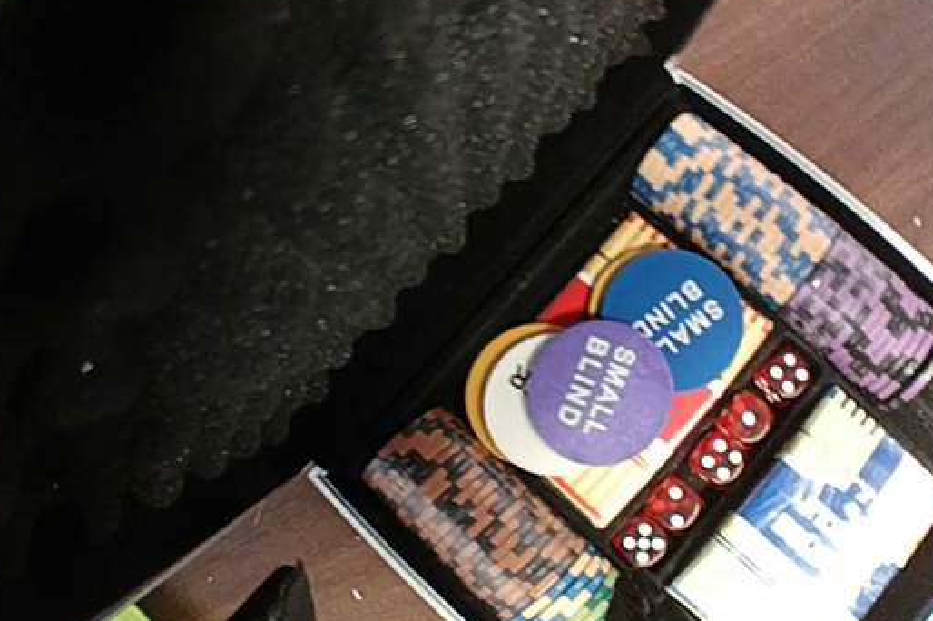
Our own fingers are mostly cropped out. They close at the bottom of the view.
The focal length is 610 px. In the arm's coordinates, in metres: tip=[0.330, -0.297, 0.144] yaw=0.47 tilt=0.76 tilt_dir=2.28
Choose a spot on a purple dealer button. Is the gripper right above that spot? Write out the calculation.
Purple dealer button: at (601, 391)
Where the gripper would land: (521, 543)
Gap right in the image ≈ 0.026 m
Gap up in the image ≈ 0.047 m
Image right, in the arm's axes = (cos(yaw), sin(yaw)) = (cos(0.47), sin(0.47)) = (0.892, 0.453)
Image up, in the arm's axes = (-sin(yaw), cos(yaw)) = (-0.453, 0.892)
Move = gap right × image right + gap up × image up = 0.026 × (0.892, 0.453) + 0.047 × (-0.453, 0.892) = (0.002, 0.054) m
New position = tip + move = (0.330, -0.297) + (0.002, 0.054) = (0.332, -0.243) m
Distance to move = √(0.002² + 0.054²) = 0.054 m
Lined up (within 0.02 m)? 0.054 ≥ 0.02, so no
